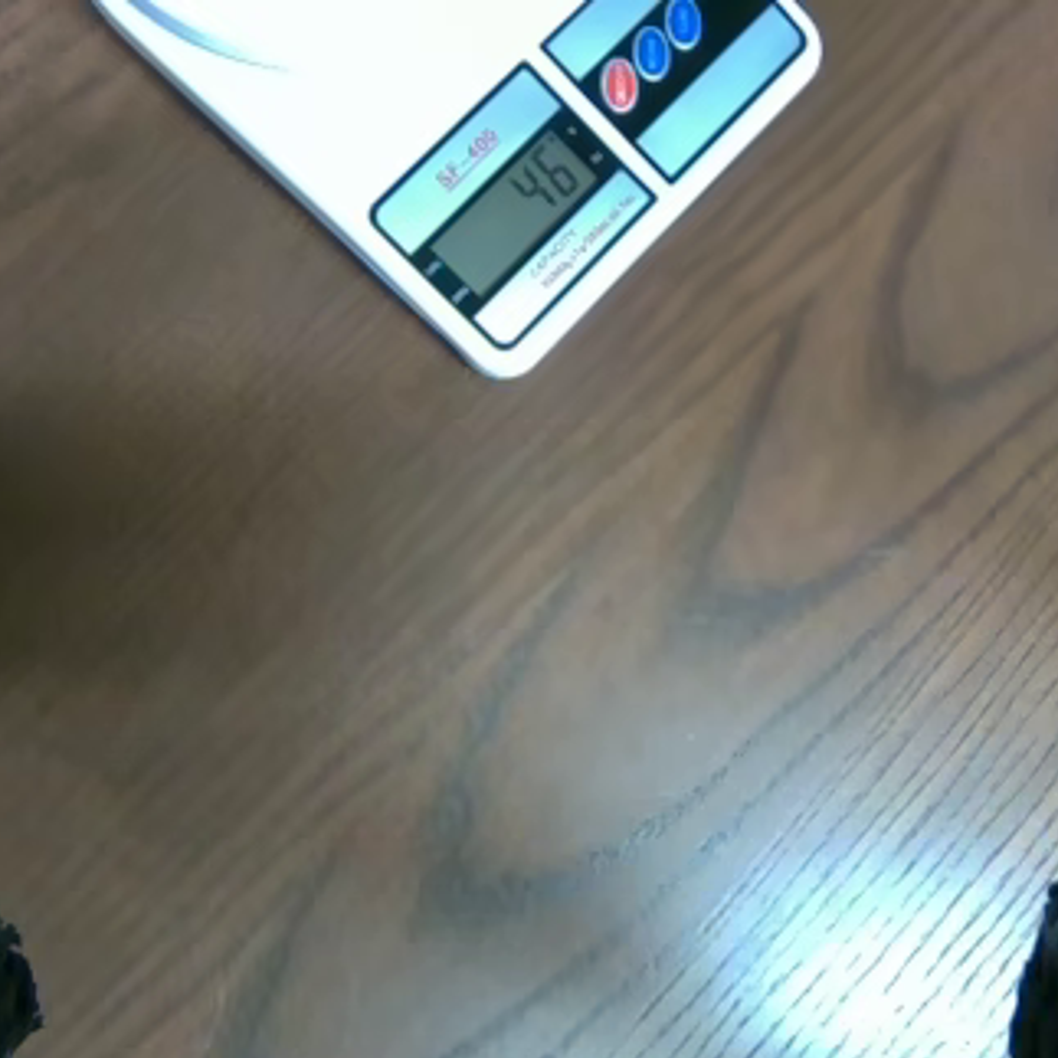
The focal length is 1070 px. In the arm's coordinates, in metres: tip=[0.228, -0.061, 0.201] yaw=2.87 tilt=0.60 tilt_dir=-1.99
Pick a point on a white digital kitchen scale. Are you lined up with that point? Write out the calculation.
White digital kitchen scale: pixel (499, 132)
Spot straight below the gripper: (452, 809)
Error right in the picture ≈ 0.009 m
Error up in the picture ≈ 0.194 m
Picture right, in the arm's axes = (cos(yaw), sin(yaw)) = (cos(2.87), sin(2.87)) = (-0.963, 0.268)
Picture up, in the arm's axes = (-sin(yaw), cos(yaw)) = (-0.268, -0.963)
Move = error right × picture right + error up × picture up = 0.009 × (-0.963, 0.268) + 0.194 × (-0.268, -0.963) = (-0.061, -0.184) m
Target = tip + move = (0.228, -0.061) + (-0.061, -0.184) = (0.167, -0.245) m
Distance to move = √((-0.061)² + (-0.184)²) = 0.194 m
Lined up (within 0.02 m)? 0.194 ≥ 0.02, so no
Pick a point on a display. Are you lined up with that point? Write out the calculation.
Display: pixel (542, 185)
Spot straight below the gripper: (452, 809)
Error right in the picture ≈ 0.022 m
Error up in the picture ≈ 0.179 m
Picture right, in the arm's axes = (cos(yaw), sin(yaw)) = (cos(2.87), sin(2.87)) = (-0.963, 0.268)
Picture up, in the arm's axes = (-sin(yaw), cos(yaw)) = (-0.268, -0.963)
Move = error right × picture right + error up × picture up = 0.022 × (-0.963, 0.268) + 0.179 × (-0.268, -0.963) = (-0.069, -0.166) m
Target = tip + move = (0.228, -0.061) + (-0.069, -0.166) = (0.159, -0.227) m
Distance to move = √((-0.069)² + (-0.166)²) = 0.180 m
Lined up (within 0.02 m)? 0.180 ≥ 0.02, so no
